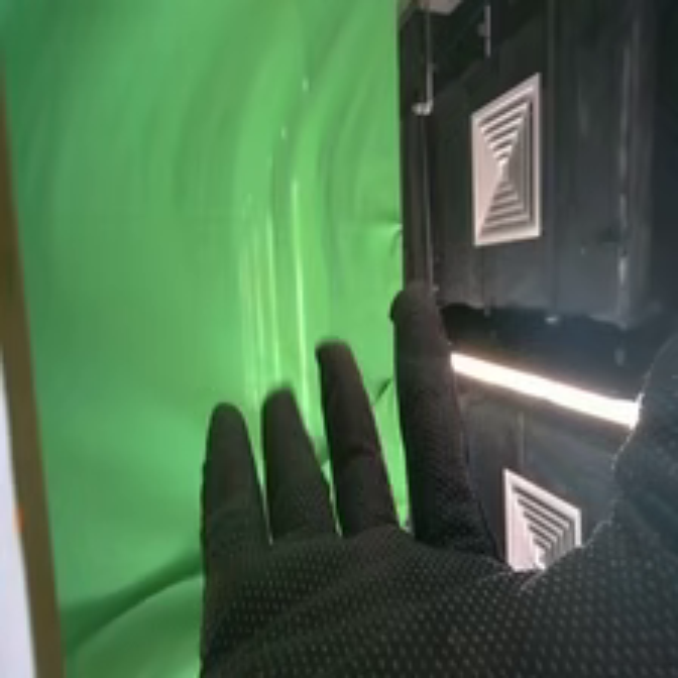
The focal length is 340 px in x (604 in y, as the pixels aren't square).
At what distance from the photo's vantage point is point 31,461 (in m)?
0.389

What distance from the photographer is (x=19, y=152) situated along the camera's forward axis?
0.820 m

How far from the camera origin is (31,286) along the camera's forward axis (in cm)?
85.8

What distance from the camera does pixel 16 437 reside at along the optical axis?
1.200 ft

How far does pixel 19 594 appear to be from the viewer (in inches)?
13.80

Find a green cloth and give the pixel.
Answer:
(167, 228)
